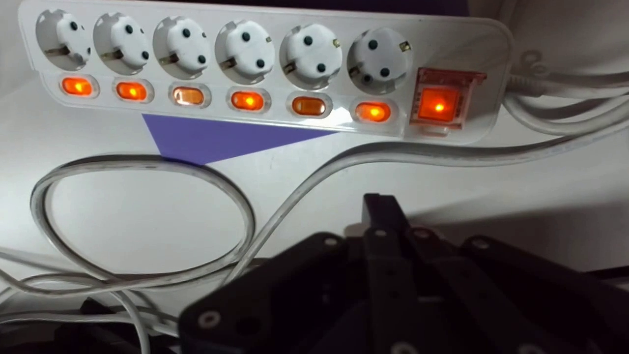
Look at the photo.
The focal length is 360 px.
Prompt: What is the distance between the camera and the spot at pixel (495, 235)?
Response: Roughly 30.0 cm.

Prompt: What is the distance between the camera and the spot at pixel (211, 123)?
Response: Roughly 29.1 cm.

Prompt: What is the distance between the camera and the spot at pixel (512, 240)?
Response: Roughly 30.1 cm.

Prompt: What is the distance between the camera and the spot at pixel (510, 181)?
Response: Roughly 27.8 cm.

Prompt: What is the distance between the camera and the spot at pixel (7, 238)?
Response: Roughly 38.5 cm.

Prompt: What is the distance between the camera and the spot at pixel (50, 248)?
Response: Roughly 38.2 cm.

